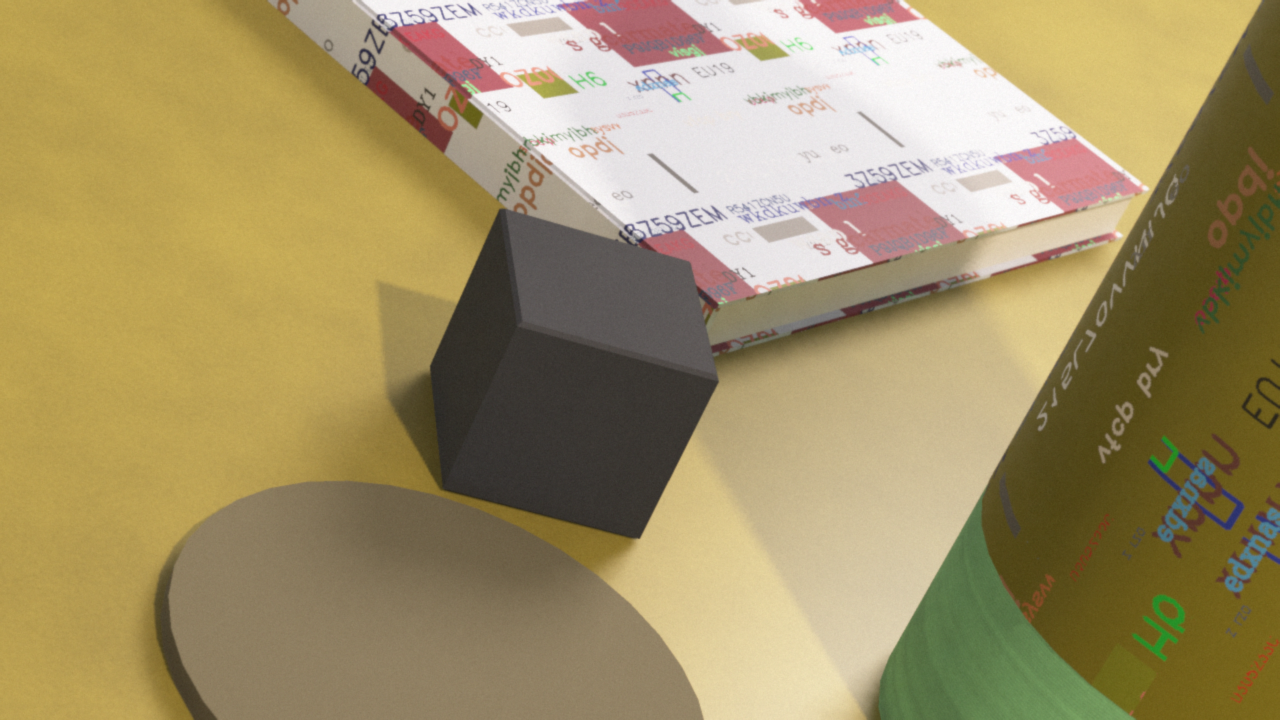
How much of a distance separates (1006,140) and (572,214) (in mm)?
136

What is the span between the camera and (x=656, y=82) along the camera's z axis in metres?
0.651

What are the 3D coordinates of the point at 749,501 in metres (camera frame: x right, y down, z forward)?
(0.020, 0.025, 0.560)

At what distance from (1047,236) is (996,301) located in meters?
0.030

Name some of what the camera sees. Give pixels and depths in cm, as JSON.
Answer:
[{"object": "block", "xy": [570, 375], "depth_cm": 51.4}]

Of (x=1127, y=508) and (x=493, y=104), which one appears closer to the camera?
(x=1127, y=508)

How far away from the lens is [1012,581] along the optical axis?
1.606 ft

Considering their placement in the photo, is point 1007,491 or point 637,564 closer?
point 1007,491

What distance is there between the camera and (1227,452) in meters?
0.456

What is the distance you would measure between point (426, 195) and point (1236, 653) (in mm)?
205

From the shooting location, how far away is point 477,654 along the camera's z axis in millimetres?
485

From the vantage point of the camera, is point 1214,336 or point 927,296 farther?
point 927,296

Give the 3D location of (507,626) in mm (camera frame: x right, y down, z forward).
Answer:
(-21, 42, 494)

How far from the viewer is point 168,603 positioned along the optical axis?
18.33 inches

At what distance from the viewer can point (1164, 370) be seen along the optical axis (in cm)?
46.3

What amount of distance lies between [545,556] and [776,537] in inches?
2.22

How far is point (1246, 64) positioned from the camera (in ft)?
1.507

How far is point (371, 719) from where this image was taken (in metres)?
0.462
